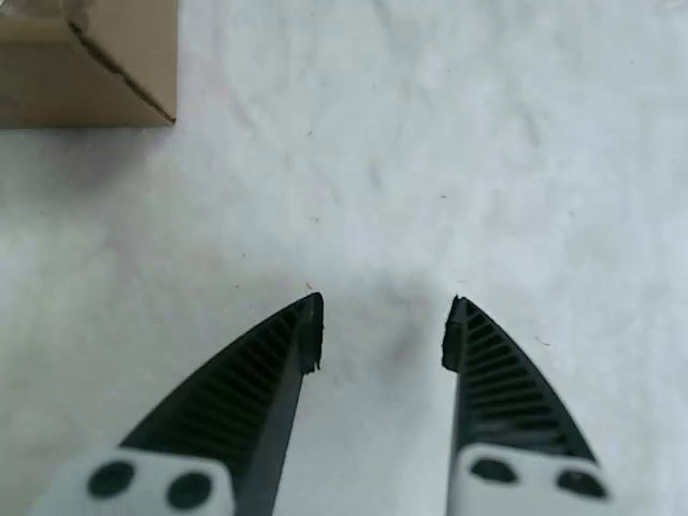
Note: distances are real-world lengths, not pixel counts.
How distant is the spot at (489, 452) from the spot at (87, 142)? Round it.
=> about 15 cm
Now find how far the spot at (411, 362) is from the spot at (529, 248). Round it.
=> about 5 cm
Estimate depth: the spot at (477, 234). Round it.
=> about 15 cm
